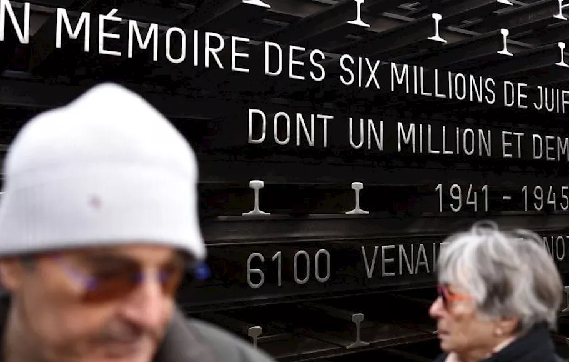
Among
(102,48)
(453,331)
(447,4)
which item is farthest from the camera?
(447,4)

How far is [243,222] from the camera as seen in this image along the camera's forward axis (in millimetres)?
3331

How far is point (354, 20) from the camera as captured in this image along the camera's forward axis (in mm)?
3059

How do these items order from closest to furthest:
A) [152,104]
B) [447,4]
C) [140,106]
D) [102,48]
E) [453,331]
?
[140,106] → [453,331] → [102,48] → [152,104] → [447,4]

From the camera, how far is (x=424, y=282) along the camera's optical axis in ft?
12.6

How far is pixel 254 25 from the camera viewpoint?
3.36m

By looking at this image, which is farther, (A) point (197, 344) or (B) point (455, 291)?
(B) point (455, 291)

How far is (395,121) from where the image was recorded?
3649 millimetres

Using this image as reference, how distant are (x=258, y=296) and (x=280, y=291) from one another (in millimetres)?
118

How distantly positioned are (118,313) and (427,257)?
10.1 ft

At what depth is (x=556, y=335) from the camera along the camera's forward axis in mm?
4218

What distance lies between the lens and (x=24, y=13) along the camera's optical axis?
249 centimetres

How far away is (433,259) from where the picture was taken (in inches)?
148

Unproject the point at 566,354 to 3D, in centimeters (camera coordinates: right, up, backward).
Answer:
(178, -110, -413)

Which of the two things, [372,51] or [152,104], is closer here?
[152,104]

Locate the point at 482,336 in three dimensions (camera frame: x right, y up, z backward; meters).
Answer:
(0.54, -0.42, -1.79)

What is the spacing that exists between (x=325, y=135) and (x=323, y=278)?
715mm

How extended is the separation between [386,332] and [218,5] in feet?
6.26

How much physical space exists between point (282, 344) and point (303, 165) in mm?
934

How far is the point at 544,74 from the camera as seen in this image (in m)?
4.42

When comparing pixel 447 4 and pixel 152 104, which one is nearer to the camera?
pixel 152 104

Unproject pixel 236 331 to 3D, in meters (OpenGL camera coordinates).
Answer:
(-0.22, -0.71, -3.19)

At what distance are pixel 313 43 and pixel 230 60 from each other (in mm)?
737
